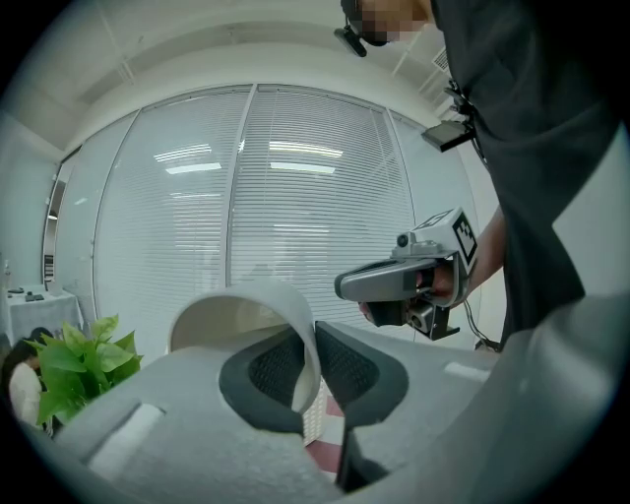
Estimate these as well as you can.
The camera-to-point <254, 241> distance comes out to 67 cm.
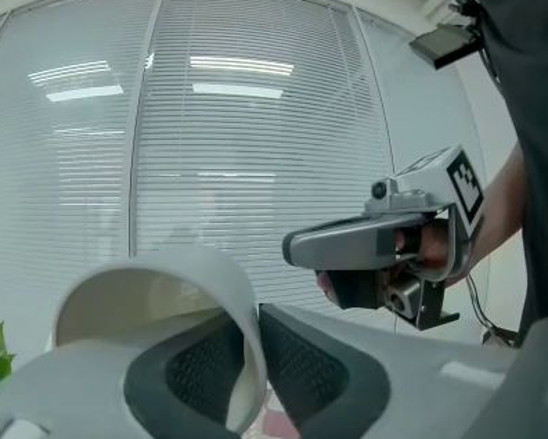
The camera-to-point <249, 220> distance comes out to 72 cm.
